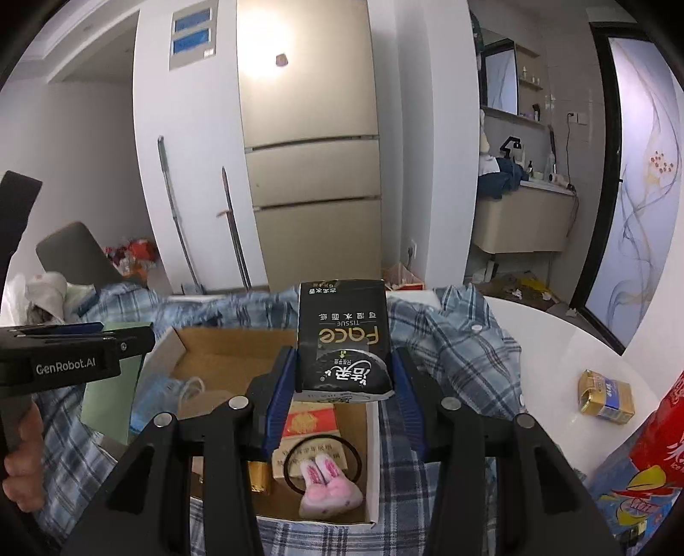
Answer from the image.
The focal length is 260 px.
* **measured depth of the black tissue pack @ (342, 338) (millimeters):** 122
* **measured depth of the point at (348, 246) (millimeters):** 1109
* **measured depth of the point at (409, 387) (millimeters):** 89
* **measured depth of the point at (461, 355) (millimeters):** 221
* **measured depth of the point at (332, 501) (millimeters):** 128
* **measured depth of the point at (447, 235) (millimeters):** 1197
